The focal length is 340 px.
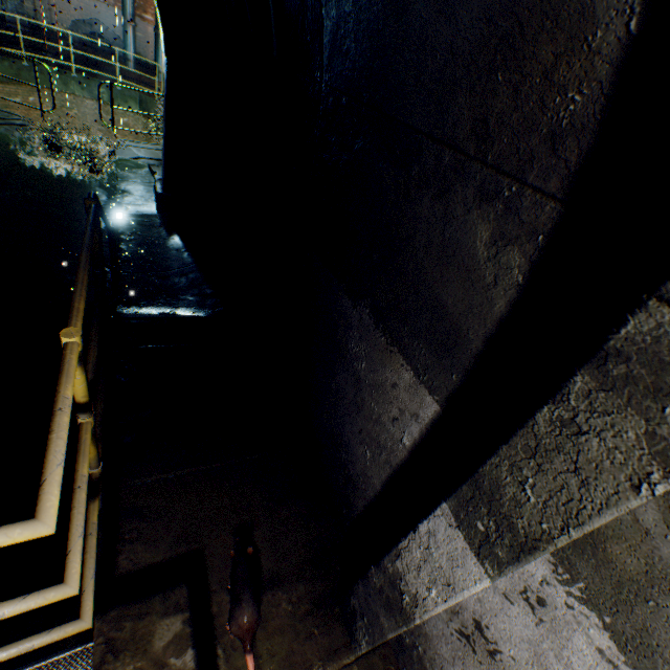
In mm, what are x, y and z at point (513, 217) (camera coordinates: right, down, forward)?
(590, -389, 1107)

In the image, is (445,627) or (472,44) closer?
(472,44)

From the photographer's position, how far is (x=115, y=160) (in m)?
7.95

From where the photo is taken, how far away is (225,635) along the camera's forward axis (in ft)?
5.57

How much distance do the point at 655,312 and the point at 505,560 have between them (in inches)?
32.4

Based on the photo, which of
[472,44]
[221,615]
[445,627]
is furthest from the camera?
[221,615]

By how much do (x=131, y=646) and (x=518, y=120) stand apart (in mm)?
2654

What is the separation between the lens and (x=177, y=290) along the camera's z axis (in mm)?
4848

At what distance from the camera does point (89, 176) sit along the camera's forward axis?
7.16m

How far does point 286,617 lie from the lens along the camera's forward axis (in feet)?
6.02

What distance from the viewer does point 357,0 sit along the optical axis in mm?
1576

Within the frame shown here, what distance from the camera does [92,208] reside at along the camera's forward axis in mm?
2010

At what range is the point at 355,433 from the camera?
7.01ft

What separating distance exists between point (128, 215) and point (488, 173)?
6863 millimetres

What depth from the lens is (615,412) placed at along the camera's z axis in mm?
731

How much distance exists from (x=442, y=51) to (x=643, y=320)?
1165 mm

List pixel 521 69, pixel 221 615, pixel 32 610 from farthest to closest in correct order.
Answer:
pixel 32 610 > pixel 221 615 > pixel 521 69

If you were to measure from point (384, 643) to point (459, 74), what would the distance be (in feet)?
9.02

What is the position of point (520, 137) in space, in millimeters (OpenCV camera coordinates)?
(572, -607, 1031)

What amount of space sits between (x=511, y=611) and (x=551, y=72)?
177cm

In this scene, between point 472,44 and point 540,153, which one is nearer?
point 540,153

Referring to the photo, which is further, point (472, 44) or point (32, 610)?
point (32, 610)

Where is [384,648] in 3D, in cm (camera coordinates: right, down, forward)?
(28, 175, 187)
